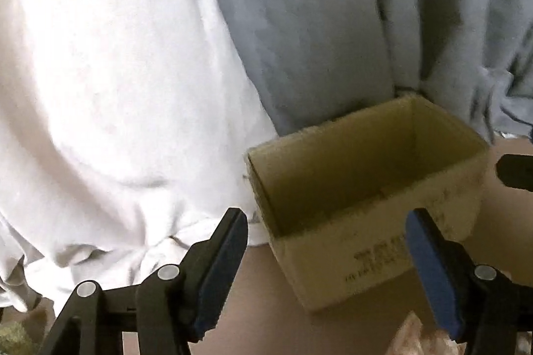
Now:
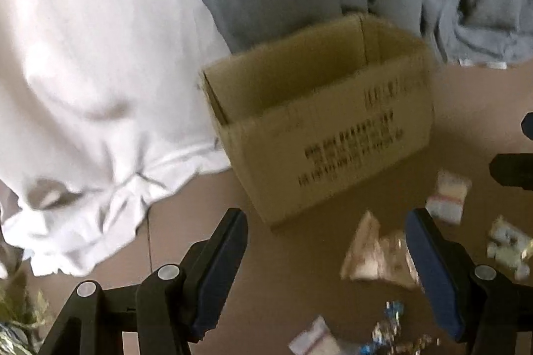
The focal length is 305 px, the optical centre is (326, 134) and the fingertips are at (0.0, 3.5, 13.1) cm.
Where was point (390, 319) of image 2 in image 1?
out of view
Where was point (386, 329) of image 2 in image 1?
out of view
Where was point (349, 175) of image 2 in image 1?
[395, 268]
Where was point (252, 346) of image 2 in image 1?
out of view
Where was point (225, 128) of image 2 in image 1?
[278, 237]
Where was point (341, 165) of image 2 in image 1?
[388, 263]
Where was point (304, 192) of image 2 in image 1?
[349, 286]
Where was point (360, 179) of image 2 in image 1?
[405, 269]
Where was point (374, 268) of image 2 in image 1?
out of view
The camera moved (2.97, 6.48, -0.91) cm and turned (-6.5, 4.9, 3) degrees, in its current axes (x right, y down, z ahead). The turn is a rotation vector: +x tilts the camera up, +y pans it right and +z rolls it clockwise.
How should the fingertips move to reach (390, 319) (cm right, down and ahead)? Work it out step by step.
Match in image 1: out of view, so can't triangulate
Depth by eye ≈ 23.2 cm
Right of the camera ≈ 5.7 cm
Down from the camera ≈ 16.5 cm
Offset = (right, down, depth) - fingertips = (5.7, 16.5, 23.2) - (0.0, 3.5, 13.1) = (5.7, 13.0, 10.1) cm
Would the fingertips close on that exact spot? no
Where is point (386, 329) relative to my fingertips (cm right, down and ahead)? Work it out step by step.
Match in image 1: out of view, so can't triangulate
Depth by eye ≈ 22.0 cm
Right of the camera ≈ 5.1 cm
Down from the camera ≈ 16.7 cm
Offset = (right, down, depth) - fingertips = (5.1, 16.7, 22.0) - (0.0, 3.5, 13.1) = (5.1, 13.2, 8.9) cm
Would the fingertips close on that exact spot? no
